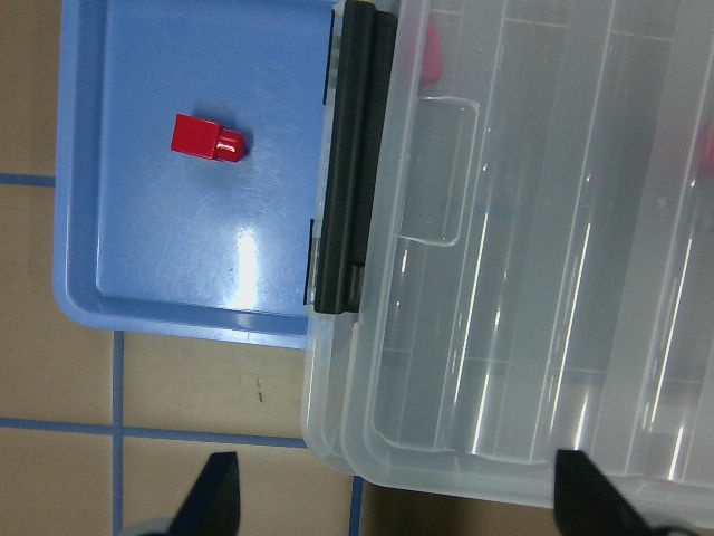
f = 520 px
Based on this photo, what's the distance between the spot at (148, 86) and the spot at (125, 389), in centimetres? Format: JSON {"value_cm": 28.3}
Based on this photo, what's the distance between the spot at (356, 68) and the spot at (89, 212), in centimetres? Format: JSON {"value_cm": 30.6}
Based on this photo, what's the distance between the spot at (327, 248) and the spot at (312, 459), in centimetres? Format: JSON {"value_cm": 28.4}
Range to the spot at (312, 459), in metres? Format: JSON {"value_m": 0.504}
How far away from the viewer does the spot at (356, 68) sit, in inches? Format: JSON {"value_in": 11.5}
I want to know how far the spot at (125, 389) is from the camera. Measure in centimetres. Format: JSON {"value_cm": 49.6}
